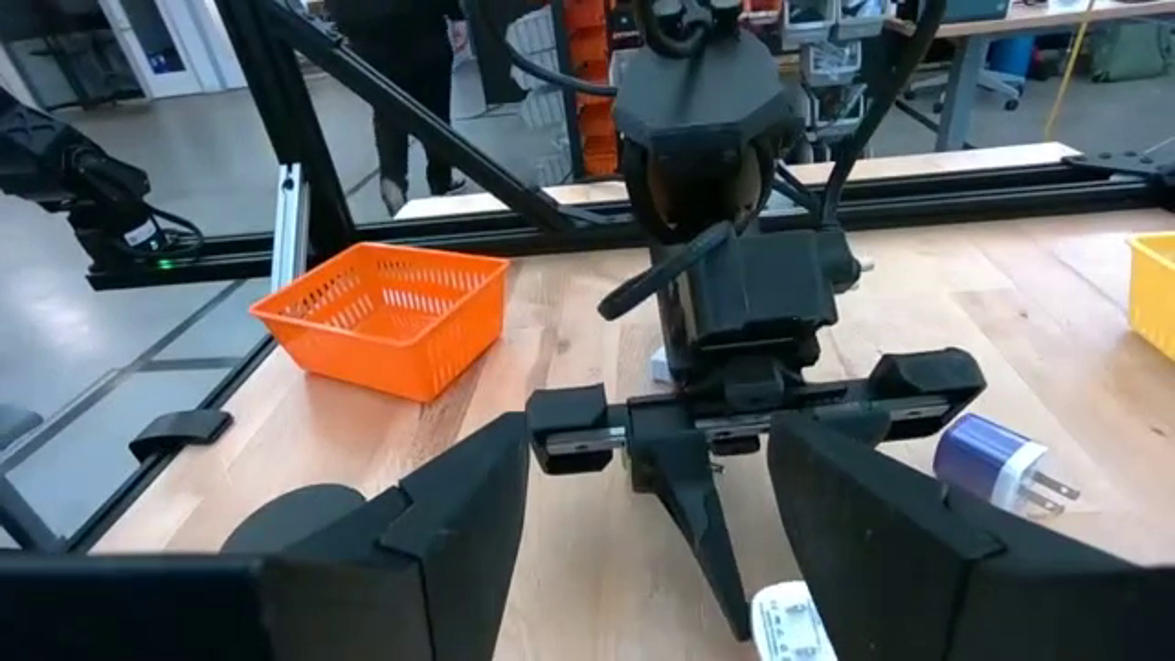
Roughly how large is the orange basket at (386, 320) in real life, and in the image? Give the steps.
Real span ~ 17.0 cm
Edges: (256, 304), (500, 335)
Span in pixels = sqrt((500 - 256)**2 + (335 - 304)**2) = 246 px
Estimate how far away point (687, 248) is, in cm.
20.2
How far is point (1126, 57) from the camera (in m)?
2.930
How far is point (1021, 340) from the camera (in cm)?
36.5
